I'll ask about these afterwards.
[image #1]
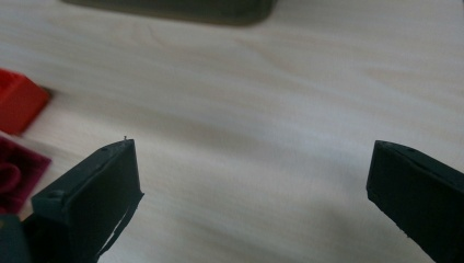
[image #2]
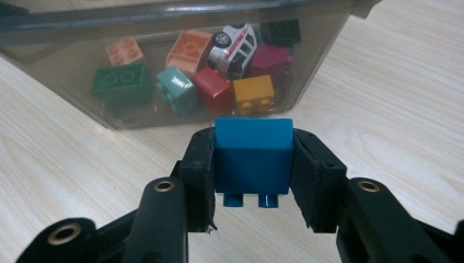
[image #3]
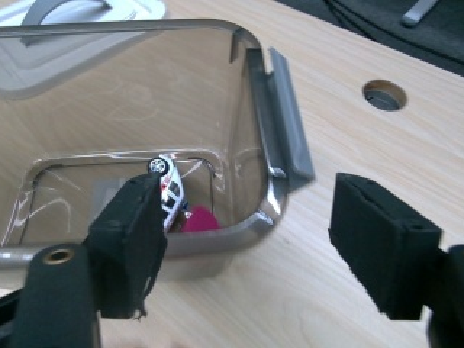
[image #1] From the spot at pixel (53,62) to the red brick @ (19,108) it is 5 cm.
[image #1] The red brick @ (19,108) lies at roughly 14 cm from the camera.
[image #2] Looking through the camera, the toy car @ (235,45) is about 13 cm away.
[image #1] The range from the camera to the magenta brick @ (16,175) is 12 cm.
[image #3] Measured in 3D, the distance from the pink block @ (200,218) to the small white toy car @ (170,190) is 3 cm.
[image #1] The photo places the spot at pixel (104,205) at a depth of 6 cm.
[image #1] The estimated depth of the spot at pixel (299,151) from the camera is 13 cm.
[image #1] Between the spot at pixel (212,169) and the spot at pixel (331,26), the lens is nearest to the spot at pixel (212,169).
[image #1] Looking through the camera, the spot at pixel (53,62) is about 17 cm away.
